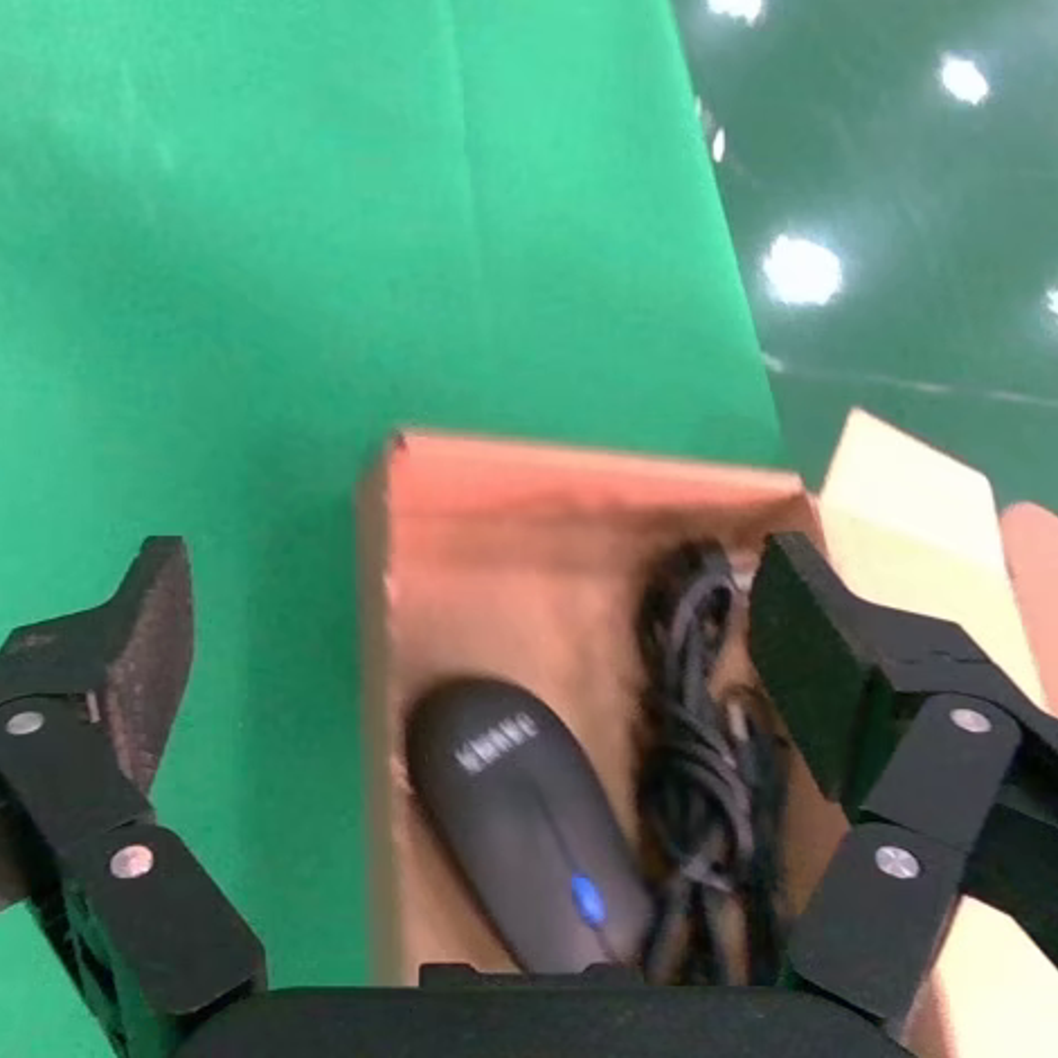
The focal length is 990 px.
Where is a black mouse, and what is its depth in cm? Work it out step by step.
Location: (505, 782)
Edges: (456, 862), (603, 789)
Span in pixels = sqrt((603 - 456)^2 + (862 - 789)^2) = 164 px
True span ≈ 5.7 cm
Depth = focal length * true span / span in pixels = 990 * 5.7 / 164 = 34.4 cm
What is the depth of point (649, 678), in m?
0.396
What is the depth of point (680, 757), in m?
0.358
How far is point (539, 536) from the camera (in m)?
0.408
